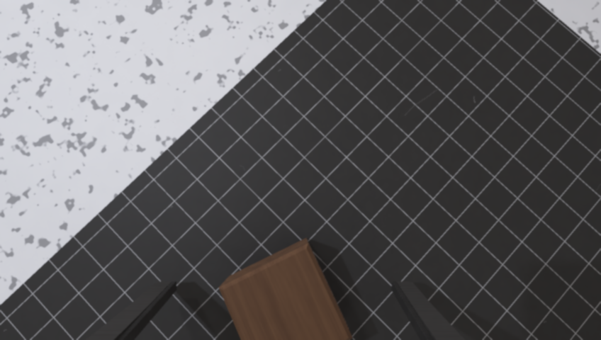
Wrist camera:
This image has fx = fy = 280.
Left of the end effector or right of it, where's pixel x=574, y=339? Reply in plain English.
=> Right, that's it.
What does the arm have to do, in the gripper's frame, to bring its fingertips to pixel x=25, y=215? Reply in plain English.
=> Roughly 12.5 centimeters to the left, 2.8 centimeters up and 1.2 centimeters forward.
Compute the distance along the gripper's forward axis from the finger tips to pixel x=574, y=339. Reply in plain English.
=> 0.7 centimeters or so.
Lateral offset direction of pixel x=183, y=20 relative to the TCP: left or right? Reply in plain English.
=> For pixel x=183, y=20, it's left.
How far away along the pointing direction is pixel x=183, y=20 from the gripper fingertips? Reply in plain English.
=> 3.8 centimeters in the pointing direction.
